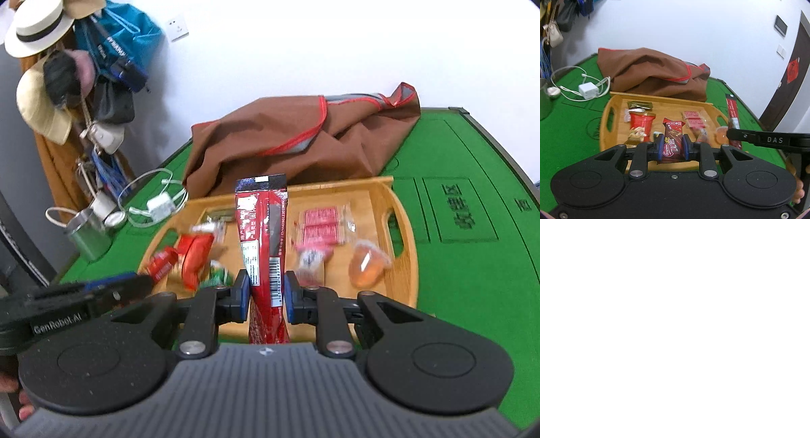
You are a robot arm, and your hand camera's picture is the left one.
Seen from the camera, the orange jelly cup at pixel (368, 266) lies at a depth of 0.24m.
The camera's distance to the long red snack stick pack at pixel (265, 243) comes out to 0.14m.
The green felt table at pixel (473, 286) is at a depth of 0.20m.
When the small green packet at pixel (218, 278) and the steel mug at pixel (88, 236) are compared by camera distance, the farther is the steel mug.
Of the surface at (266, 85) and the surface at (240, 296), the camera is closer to the surface at (240, 296).
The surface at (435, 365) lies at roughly 0.04m from the camera.
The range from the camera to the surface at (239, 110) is 0.55m.
